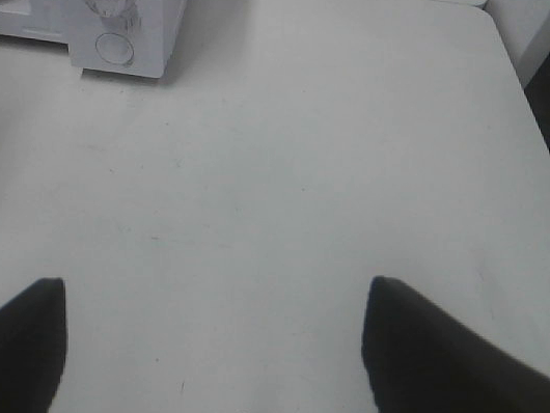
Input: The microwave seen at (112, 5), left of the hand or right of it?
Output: left
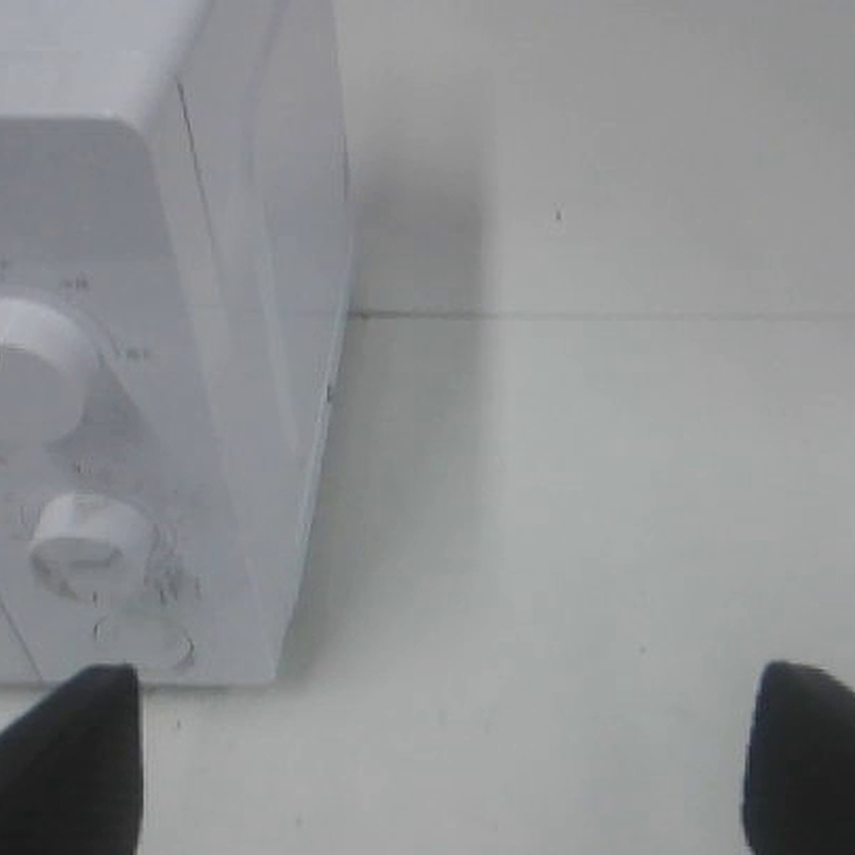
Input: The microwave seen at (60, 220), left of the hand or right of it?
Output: left
